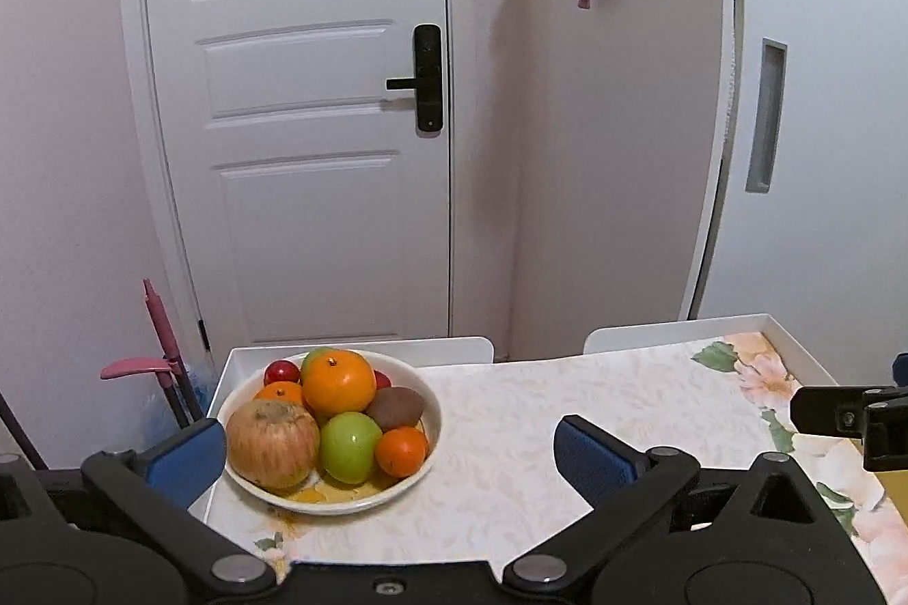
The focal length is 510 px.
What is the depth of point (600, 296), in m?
0.88
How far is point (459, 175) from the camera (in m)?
1.31
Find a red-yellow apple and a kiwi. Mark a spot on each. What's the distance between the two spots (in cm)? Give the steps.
Red-yellow apple: pixel (272, 444), depth ≈ 34.3 cm
Kiwi: pixel (395, 405), depth ≈ 42.9 cm
Gap across the image ≈ 8.8 cm
Depth gap = 42.9 - 34.3 = 8.6 cm
Straight-line distance = √(gap across the image² + depth gap²) = √(8.8² + 8.6²) = 12.3 cm
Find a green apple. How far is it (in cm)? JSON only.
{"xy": [351, 446], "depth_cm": 37.3}
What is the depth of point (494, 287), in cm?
148.3
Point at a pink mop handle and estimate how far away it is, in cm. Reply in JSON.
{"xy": [162, 339], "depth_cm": 60.7}
